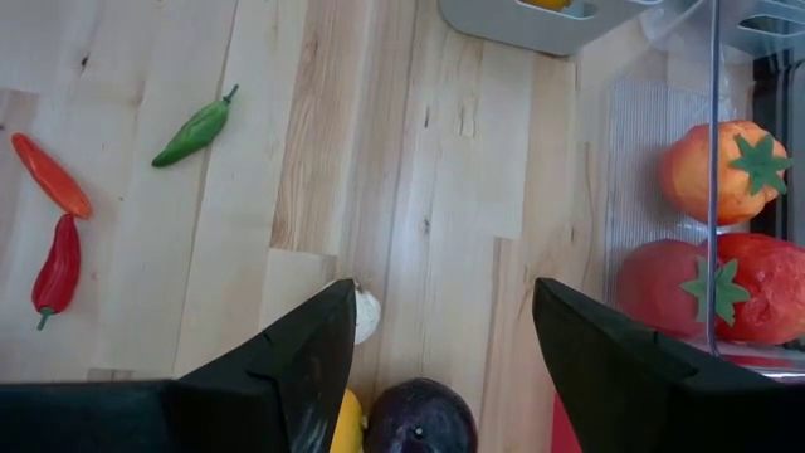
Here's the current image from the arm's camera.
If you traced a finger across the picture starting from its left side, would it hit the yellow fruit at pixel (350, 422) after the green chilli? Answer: yes
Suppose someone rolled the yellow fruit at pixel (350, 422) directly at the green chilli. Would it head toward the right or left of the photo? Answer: left
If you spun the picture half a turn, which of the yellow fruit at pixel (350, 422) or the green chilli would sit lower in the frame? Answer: the green chilli
